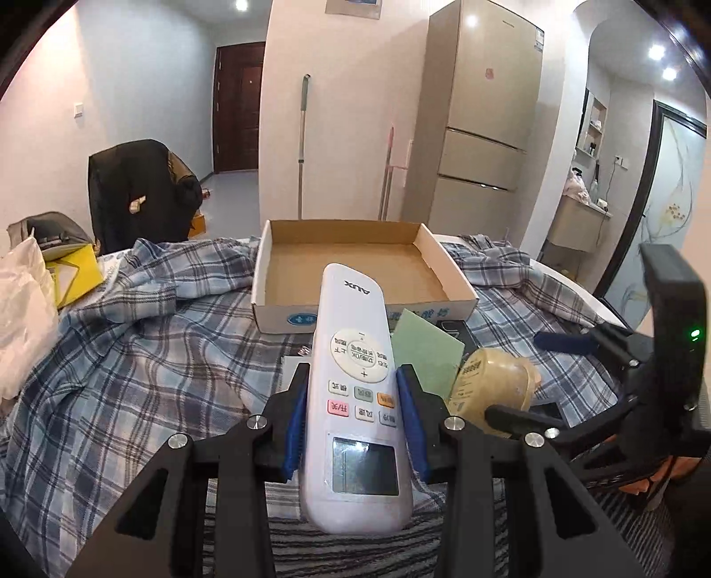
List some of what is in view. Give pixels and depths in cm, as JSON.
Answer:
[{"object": "cardboard box", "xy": [396, 268], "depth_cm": 38.2}, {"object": "long white plastic remote", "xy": [358, 396], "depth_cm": 9.9}]

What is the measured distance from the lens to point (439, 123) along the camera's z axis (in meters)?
1.11

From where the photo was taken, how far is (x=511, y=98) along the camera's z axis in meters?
0.92

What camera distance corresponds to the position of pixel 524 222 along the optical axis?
151.3 centimetres

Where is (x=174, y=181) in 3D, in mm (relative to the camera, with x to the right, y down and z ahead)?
(-909, -599, 1058)

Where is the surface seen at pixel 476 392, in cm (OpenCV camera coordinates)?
(8.2, 6.2, 16.4)

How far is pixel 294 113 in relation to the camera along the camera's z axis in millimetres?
1297

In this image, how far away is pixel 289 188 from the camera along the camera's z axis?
1.59 meters

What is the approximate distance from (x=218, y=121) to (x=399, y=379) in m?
4.56

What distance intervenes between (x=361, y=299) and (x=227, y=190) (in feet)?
11.20

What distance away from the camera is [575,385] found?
9.47 inches

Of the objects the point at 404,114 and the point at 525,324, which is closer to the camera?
the point at 525,324

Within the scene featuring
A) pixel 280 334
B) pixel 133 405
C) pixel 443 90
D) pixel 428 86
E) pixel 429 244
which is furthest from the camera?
pixel 428 86

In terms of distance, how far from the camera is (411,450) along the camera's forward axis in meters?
0.08

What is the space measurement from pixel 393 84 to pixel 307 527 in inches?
72.33

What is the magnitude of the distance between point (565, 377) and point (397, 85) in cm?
170.5

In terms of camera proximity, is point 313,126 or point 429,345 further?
point 313,126

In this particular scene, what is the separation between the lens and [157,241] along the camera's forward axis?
1101 millimetres
